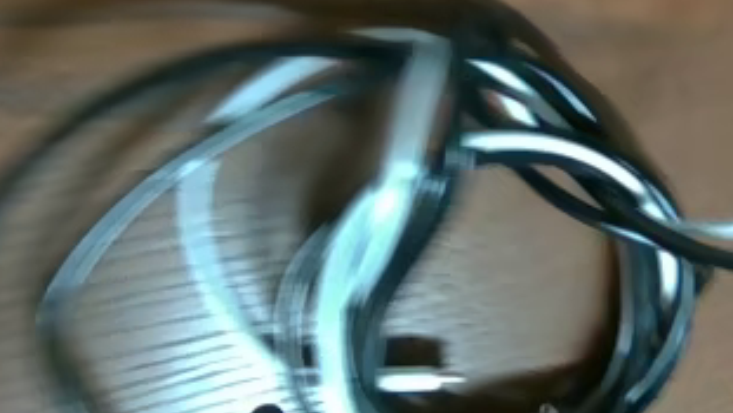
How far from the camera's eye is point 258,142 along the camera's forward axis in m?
0.17

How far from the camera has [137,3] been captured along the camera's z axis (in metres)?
0.15

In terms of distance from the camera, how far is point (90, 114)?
0.16 metres

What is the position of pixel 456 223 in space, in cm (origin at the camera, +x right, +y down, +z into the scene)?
(2.1, 0.4, 18.1)

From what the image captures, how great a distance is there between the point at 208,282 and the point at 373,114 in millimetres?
52

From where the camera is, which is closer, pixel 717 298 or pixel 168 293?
pixel 168 293

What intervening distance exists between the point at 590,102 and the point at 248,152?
0.08 meters

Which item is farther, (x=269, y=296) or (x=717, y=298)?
(x=717, y=298)

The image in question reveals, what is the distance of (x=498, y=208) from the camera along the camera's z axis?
183 mm

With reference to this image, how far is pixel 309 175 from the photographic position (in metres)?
0.17

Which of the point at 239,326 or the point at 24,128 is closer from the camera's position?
the point at 24,128

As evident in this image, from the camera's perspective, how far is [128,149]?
160 millimetres

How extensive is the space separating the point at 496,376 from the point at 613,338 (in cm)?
3.4

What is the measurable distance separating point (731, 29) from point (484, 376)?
107 mm

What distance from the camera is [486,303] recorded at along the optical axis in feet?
0.62

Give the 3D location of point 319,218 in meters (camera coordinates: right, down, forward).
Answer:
(-0.010, 0.002, 0.173)

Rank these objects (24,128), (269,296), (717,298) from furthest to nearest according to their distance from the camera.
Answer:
(717,298)
(269,296)
(24,128)

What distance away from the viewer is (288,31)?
16.0 cm

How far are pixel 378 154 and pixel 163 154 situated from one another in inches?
1.80

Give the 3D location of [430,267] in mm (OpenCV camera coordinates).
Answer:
(15, 14, 183)

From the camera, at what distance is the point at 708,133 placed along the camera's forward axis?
0.19m

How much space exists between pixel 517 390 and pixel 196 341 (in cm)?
8.2

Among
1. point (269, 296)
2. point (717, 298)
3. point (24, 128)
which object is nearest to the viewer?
point (24, 128)
